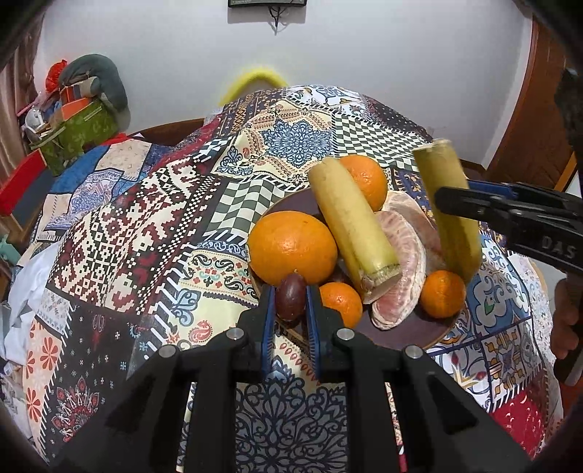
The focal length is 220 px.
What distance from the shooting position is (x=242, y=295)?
0.500 ft

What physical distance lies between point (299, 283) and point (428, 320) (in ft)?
0.341

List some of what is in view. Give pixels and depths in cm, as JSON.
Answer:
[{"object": "dark brown plate", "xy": [411, 333], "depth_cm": 12.8}, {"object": "patchwork-print tablecloth", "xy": [120, 233], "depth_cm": 17.9}, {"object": "small dark purple fruit", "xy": [290, 297], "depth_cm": 11.5}]

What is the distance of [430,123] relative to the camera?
1.301 metres

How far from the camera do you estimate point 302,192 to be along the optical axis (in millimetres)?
228

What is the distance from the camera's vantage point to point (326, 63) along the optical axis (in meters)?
0.992

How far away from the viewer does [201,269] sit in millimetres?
155

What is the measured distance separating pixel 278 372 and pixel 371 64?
1.479m

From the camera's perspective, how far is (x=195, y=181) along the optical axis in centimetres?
23.1

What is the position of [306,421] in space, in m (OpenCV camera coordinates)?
(0.009, 0.113, 0.101)

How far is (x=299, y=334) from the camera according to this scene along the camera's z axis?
0.407 feet

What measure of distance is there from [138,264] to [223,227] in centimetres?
8.2

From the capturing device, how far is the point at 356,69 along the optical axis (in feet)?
3.350

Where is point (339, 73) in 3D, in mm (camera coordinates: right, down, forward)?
(273, -944, 1047)

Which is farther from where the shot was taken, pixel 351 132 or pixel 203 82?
pixel 203 82

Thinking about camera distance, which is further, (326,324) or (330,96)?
(330,96)

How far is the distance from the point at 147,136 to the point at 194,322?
0.820 meters

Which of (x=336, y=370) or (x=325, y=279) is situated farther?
(x=325, y=279)
